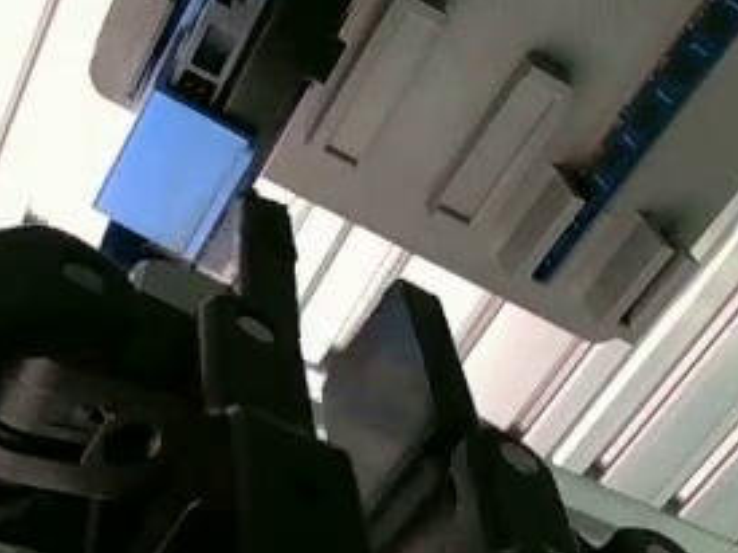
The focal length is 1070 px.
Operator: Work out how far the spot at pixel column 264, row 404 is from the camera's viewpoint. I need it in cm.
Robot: 10.4cm
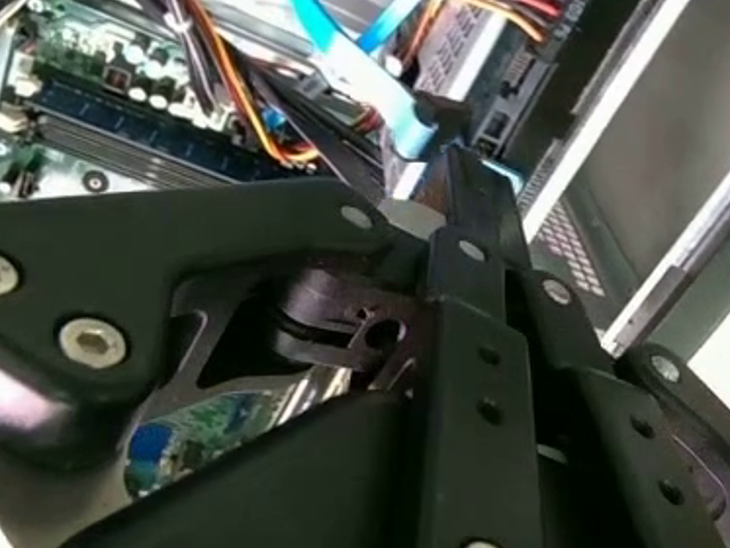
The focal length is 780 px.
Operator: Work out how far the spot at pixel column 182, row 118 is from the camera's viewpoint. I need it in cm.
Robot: 34.7cm
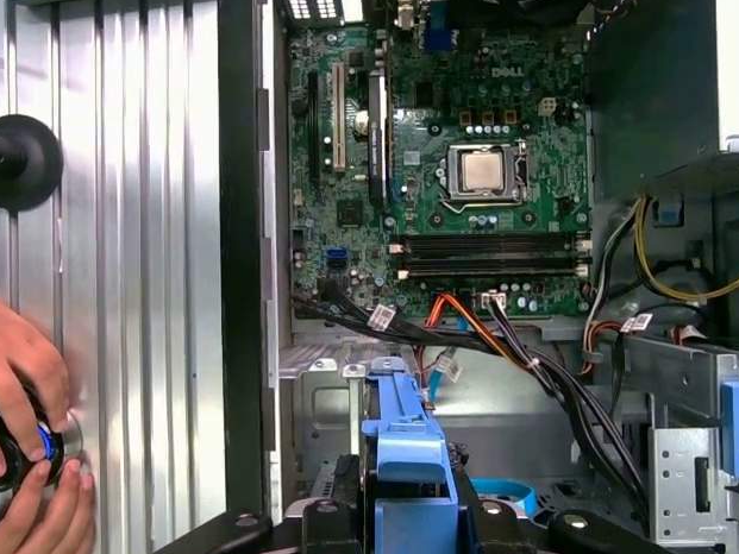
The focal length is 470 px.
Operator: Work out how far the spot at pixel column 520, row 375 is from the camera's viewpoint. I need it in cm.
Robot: 40.1cm
